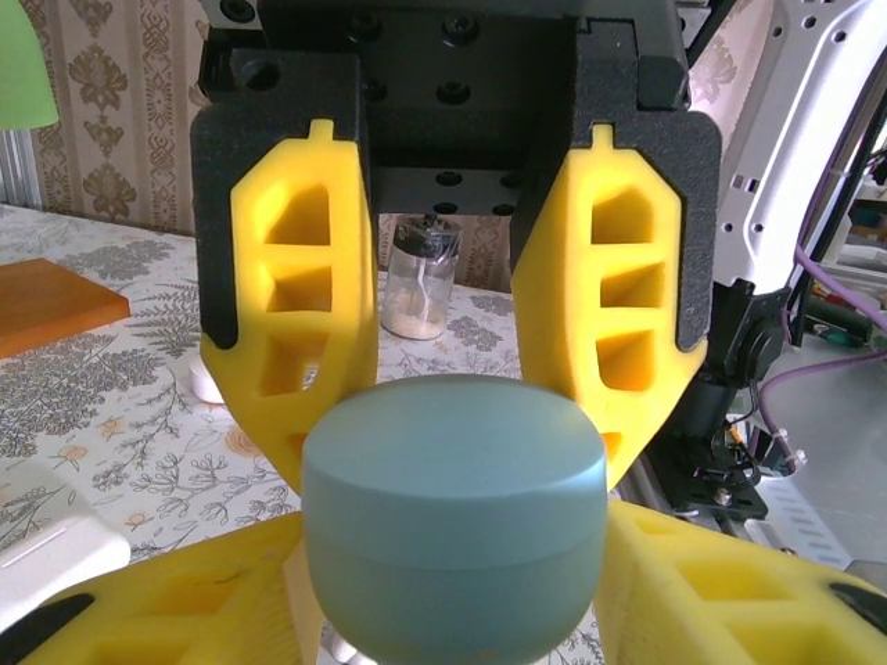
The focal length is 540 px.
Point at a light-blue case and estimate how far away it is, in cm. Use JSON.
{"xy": [458, 514], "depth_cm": 5.3}
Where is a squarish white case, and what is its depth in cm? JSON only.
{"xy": [49, 556], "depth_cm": 24.0}
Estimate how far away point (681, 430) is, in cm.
43.1
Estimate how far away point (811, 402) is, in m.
0.56
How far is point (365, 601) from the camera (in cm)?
5.7
